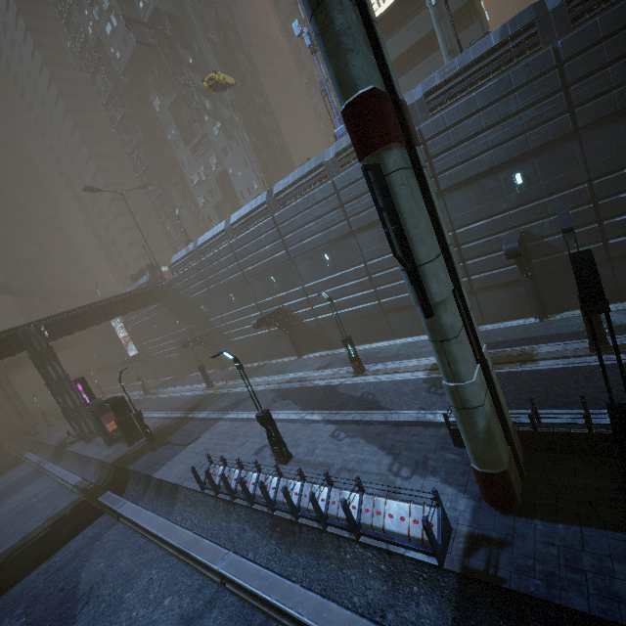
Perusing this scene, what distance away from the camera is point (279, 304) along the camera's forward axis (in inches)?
1099

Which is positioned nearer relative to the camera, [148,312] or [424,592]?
[424,592]

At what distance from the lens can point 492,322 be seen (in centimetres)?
1881

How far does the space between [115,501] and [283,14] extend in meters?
75.0

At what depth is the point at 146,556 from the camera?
13.3 m

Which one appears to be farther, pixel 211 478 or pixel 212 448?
pixel 212 448

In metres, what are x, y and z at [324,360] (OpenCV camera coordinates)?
(0.89, 3.75, 24.72)

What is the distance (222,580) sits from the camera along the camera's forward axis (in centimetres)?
1045

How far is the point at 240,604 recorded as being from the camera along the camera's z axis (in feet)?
31.2

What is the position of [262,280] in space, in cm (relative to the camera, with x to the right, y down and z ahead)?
(-453, -294, 2812)

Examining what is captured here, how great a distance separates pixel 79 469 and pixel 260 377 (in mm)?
16760

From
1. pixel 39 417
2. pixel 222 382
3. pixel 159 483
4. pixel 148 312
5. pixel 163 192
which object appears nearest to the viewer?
pixel 159 483

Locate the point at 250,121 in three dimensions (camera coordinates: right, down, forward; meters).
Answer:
(-9.03, -27.80, 45.50)

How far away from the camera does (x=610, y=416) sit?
6.21 m

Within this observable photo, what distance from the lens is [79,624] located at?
1126cm

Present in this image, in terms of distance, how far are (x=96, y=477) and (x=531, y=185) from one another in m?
33.3

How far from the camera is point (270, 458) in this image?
14.5 metres

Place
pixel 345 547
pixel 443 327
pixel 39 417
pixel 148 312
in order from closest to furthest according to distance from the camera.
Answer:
pixel 443 327 → pixel 345 547 → pixel 148 312 → pixel 39 417

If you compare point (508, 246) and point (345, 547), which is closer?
point (345, 547)

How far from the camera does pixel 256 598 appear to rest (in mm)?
9289

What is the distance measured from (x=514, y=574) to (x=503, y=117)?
17.6 metres

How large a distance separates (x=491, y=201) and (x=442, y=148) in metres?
3.86

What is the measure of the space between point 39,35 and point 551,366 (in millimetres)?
94908
